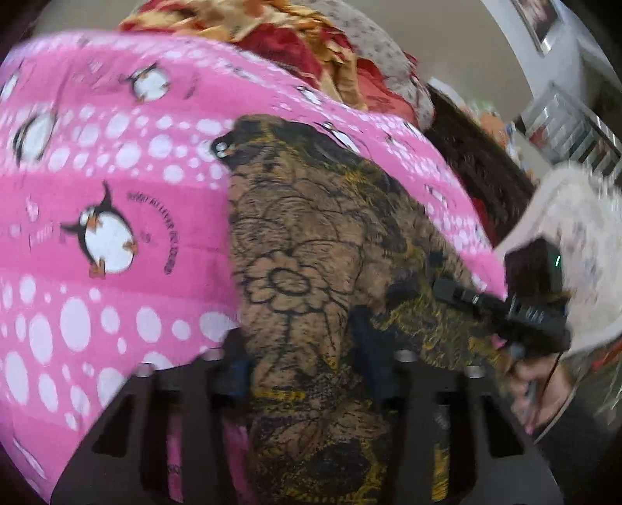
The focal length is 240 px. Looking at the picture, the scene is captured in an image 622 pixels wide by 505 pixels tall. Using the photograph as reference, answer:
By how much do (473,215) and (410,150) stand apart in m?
0.170

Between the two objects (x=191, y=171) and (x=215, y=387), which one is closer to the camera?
(x=215, y=387)

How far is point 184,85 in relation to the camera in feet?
0.467

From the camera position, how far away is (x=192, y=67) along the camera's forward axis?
151mm

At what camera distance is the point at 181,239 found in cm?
11.5

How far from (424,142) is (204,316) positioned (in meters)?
0.531

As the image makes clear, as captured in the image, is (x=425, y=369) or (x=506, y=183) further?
(x=506, y=183)

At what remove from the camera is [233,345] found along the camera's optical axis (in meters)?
0.086

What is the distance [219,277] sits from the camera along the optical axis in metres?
0.118

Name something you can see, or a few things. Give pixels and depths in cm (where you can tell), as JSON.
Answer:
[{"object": "pink penguin-print blanket", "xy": [97, 233]}, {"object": "brown-and-black floral garment", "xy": [311, 241], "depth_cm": 11.5}]

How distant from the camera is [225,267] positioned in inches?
4.77

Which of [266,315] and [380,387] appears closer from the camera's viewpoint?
[380,387]

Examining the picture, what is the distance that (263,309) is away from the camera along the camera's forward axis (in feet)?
0.308

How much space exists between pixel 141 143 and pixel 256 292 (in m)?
0.128

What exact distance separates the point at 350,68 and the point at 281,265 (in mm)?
806

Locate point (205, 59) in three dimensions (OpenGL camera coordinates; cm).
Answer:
(-10.5, 20.1, -17.0)

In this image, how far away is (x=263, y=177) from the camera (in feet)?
0.411

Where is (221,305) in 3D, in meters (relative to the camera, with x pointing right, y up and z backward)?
(-0.043, -0.026, -0.112)
